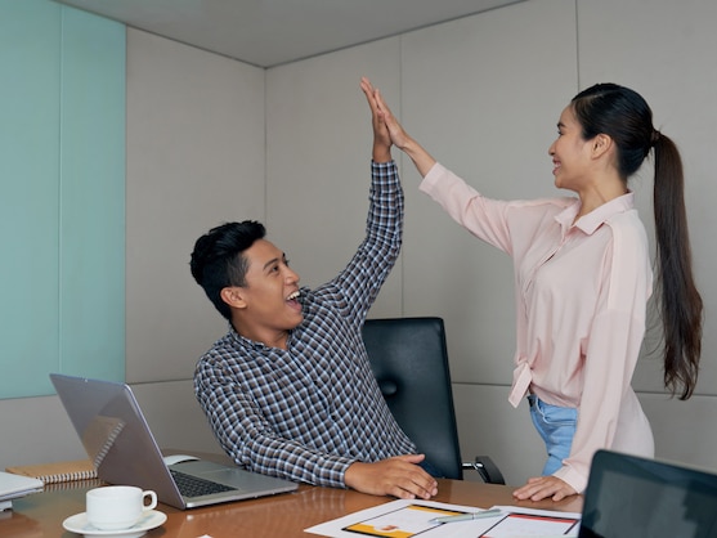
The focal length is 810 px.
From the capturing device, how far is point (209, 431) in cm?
403

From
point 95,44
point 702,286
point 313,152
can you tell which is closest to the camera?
point 702,286

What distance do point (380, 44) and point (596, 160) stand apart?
199 cm

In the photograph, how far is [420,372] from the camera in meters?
2.78

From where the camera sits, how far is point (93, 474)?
2.12 meters

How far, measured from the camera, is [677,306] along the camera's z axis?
88.1 inches

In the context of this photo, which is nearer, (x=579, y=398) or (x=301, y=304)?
(x=579, y=398)

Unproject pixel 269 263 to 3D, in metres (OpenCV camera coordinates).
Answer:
(-0.29, -0.02, 2.59)

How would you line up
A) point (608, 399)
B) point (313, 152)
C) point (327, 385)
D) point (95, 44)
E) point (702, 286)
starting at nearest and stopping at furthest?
point (608, 399) < point (327, 385) < point (702, 286) < point (95, 44) < point (313, 152)

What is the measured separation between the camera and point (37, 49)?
3.33m

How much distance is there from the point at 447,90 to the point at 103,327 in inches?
74.6

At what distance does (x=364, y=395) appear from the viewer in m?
2.52

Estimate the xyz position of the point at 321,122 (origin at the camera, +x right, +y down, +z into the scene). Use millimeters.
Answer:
(-196, -767, 4240)

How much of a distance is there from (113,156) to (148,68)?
19.4 inches

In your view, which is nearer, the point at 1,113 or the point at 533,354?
the point at 533,354

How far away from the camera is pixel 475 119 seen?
3655 millimetres

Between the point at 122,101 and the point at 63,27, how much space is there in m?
0.41

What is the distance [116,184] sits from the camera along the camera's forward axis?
365 cm

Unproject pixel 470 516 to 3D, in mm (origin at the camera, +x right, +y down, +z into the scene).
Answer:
(221, 489, 1599)

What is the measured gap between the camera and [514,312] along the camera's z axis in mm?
3491

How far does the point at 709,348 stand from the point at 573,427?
1.04 m

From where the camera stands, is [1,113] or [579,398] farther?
[1,113]

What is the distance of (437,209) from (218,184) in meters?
1.17
